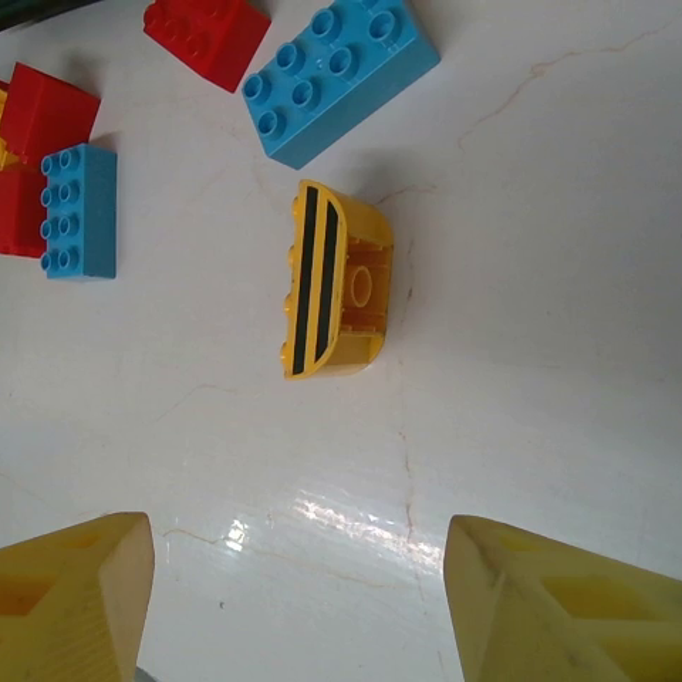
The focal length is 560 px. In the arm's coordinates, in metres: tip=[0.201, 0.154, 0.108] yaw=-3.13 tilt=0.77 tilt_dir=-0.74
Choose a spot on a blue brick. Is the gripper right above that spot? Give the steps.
Blue brick: at (361, 50)
Going straight down, the gripper lands at: (478, 456)
Gap right in the image ~ -0.030 m
Gap up in the image ~ 0.128 m
Image right, in the arm's axes = (cos(yaw), sin(yaw)) = (cos(-3.13), sin(-3.13)) = (-1.000, -0.012)
Image up, in the arm's axes = (-sin(yaw), cos(yaw)) = (0.012, -1.000)
Move = gap right * image right + gap up * image up = -0.030 * (-1.000, -0.012) + 0.128 * (0.012, -1.000) = (0.032, -0.128) m
Goal = tip + move = (0.201, 0.154) + (0.032, -0.128) = (0.233, 0.026) m
Length of the move = sqrt(0.032**2 + (-0.128)**2) = 0.132 m
Lined up (within 0.02 m)? 0.132 >= 0.02, so no
